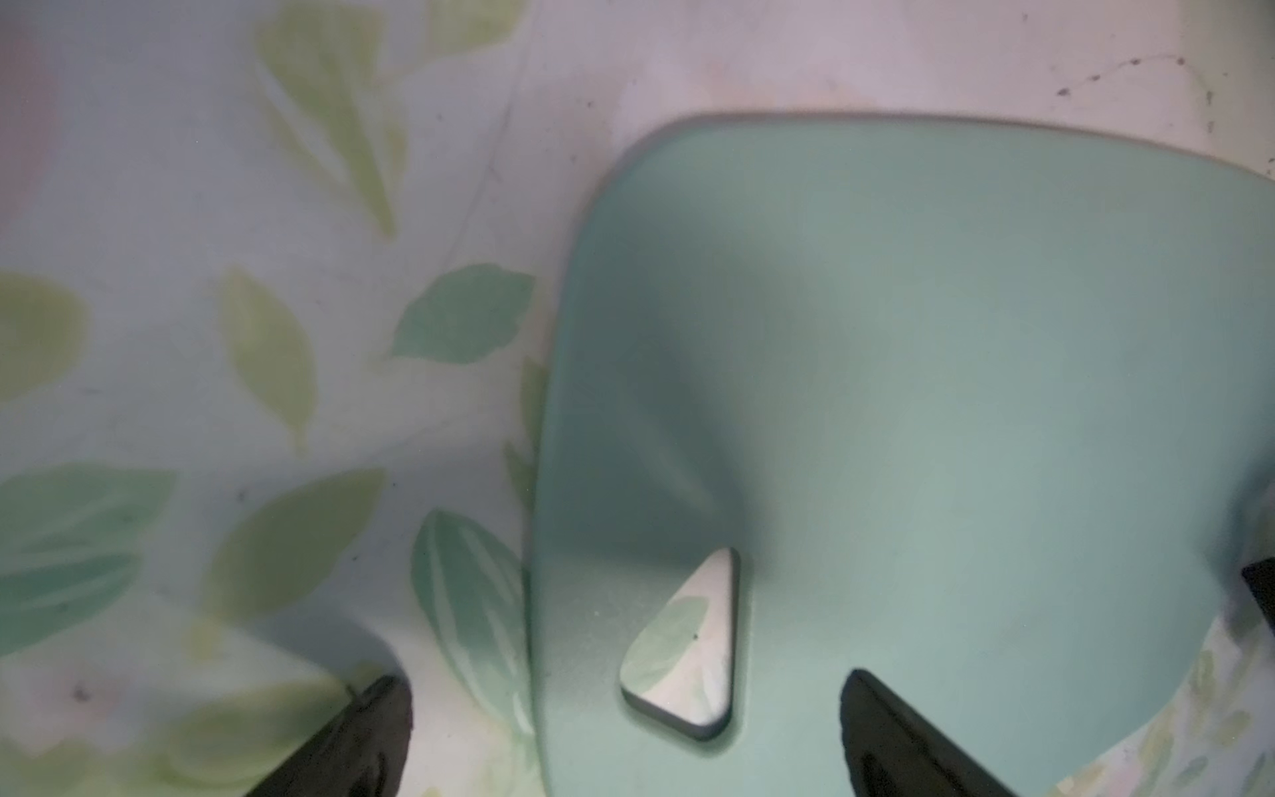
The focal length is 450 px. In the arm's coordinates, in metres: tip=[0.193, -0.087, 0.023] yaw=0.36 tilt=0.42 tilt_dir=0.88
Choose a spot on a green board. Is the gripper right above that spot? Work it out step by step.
Green board: at (914, 358)
Where the gripper would land: (609, 617)
Error right in the image ≈ 0.081 m
Error up in the image ≈ 0.056 m
Image right, in the arm's axes = (cos(yaw), sin(yaw)) = (cos(0.36), sin(0.36)) = (0.936, 0.352)
Image up, in the arm's axes = (-sin(yaw), cos(yaw)) = (-0.352, 0.936)
Move = error right × image right + error up × image up = 0.081 × (0.936, 0.352) + 0.056 × (-0.352, 0.936) = (0.056, 0.081) m
Target = tip + move = (0.193, -0.087) + (0.056, 0.081) = (0.249, -0.006) m
Length of the move = √(0.056² + 0.081²) = 0.098 m
Lined up (within 0.02 m)? 0.098 ≥ 0.02, so no
